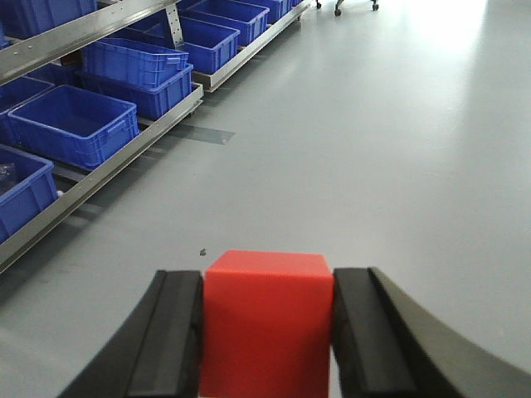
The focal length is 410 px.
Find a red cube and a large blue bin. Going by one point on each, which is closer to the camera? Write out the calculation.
Red cube: pixel (268, 300), depth ≈ 11.0 cm
Large blue bin: pixel (26, 18), depth ≈ 132.9 cm
Comparison: 11.0 < 132.9
Answer: red cube
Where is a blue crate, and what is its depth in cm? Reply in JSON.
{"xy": [76, 126], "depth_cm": 195.4}
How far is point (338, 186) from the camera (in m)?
1.792
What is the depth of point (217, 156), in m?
2.093
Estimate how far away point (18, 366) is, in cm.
126.0
